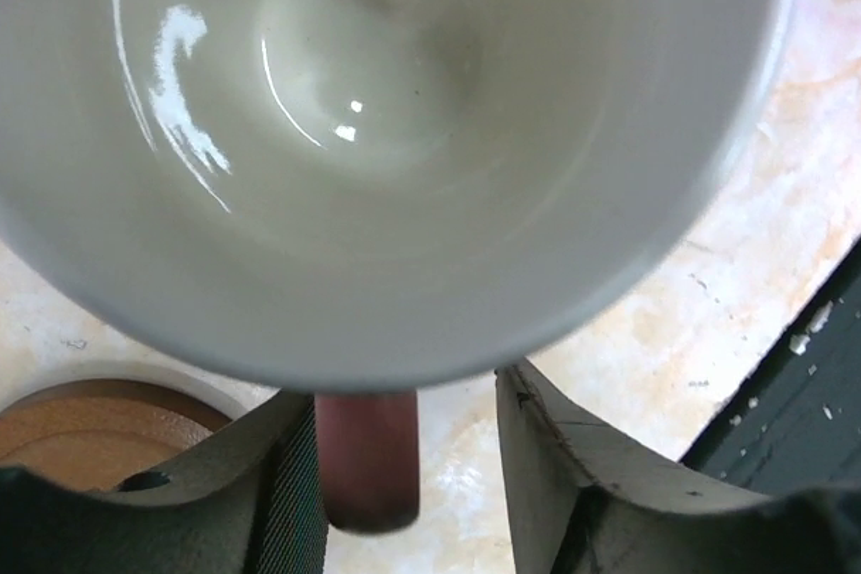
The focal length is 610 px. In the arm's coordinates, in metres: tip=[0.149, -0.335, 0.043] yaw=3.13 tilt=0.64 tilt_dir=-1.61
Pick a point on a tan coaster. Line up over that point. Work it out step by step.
Tan coaster: at (89, 431)
Where the gripper would land: (417, 329)
Offset right in the image ≈ -0.095 m
Offset up in the image ≈ -0.027 m
Image right, in the arm's axes = (cos(yaw), sin(yaw)) = (cos(3.13), sin(3.13)) = (-1.000, 0.012)
Image up, in the arm's axes = (-sin(yaw), cos(yaw)) = (-0.012, -1.000)
Move = offset right × image right + offset up × image up = -0.095 × (-1.000, 0.012) + (-0.027) × (-0.012, -1.000) = (0.095, 0.026) m
Goal = tip + move = (0.149, -0.335) + (0.095, 0.026) = (0.244, -0.309) m
Distance to move = √(0.095² + 0.026²) = 0.098 m
Already lined up (within 0.02 m)? 0.098 ≥ 0.02, so no
